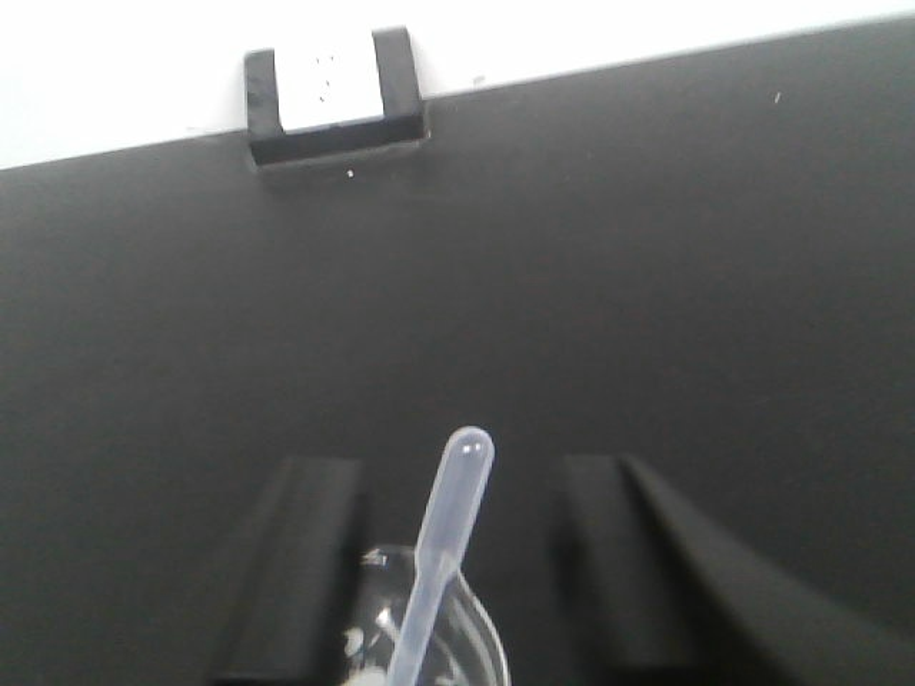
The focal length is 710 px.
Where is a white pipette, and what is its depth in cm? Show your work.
Location: (459, 486)
Edge pixels: (414, 551), (459, 565)
Size in the image = √((459 − 414)² + (565 − 551)²) = 47 px
Actual size ≈ 1.2 cm
Distance from the camera = focal length × actual size ÷ size in the image = 710 × 1.2 ÷ 47 = 18.1 cm
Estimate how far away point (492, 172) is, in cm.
52.6
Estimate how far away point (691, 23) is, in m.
0.634
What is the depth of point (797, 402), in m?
0.317
